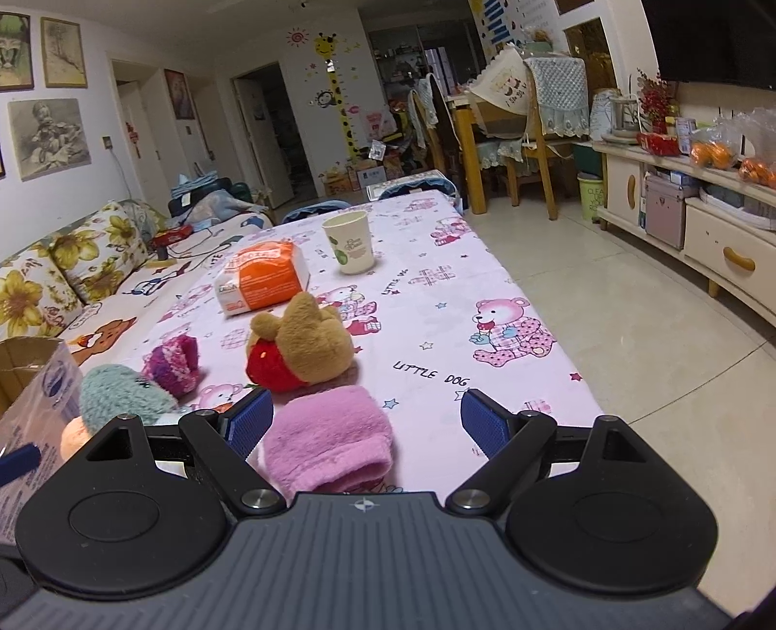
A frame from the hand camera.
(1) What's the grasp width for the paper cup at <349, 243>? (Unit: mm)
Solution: Looks like 52mm.
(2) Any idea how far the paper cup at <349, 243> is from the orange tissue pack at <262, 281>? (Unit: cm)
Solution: Around 11.9cm.
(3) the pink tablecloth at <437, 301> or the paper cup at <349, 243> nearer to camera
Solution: That's the pink tablecloth.
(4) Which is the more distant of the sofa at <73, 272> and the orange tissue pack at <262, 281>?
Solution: I'd go with the sofa.
